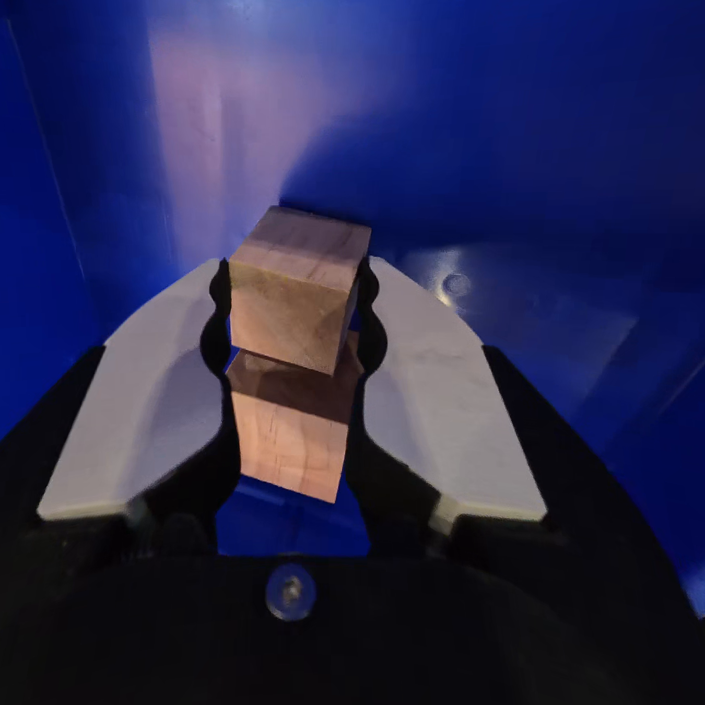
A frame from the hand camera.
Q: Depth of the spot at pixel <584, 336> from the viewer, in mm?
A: 171 millimeters
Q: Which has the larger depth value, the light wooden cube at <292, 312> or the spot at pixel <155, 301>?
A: The light wooden cube at <292, 312>
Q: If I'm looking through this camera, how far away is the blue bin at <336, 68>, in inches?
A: 4.8 inches
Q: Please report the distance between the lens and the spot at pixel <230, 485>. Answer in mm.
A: 78 millimeters
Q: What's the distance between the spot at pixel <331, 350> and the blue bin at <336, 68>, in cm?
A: 8.9 centimeters
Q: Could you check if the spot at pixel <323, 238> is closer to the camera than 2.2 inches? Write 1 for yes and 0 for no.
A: 0
